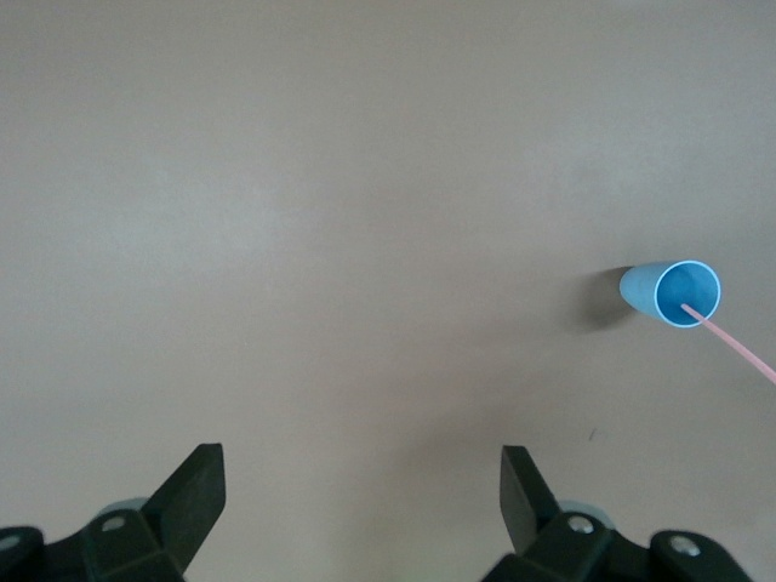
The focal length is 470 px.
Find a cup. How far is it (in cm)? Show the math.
Position in the image: (696, 284)
Opposite edges: (621, 294), (720, 294)
Size in pixels = 720 - 621 = 99 px
Actual size ~ 11.3 cm
Distance from the camera = focal length * actual size / size in pixels = 470 * 11.3 / 99 = 53.6 cm
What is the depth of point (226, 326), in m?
0.623
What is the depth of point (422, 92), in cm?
59.7
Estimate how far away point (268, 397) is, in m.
0.635
